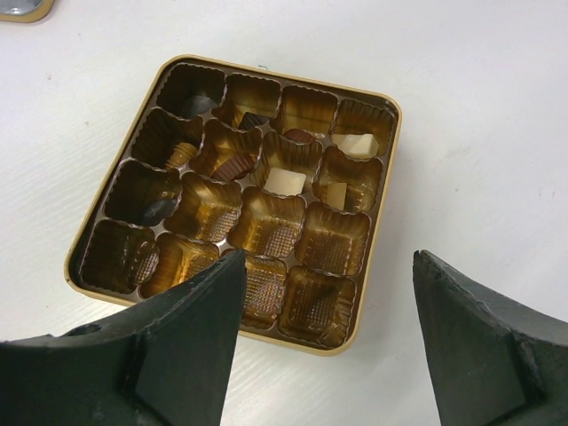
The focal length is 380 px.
Is the small shiny dimpled tray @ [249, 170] at a distance of less than 80 millimeters from the tips of the gripper fingers?
A: No B: Yes
A
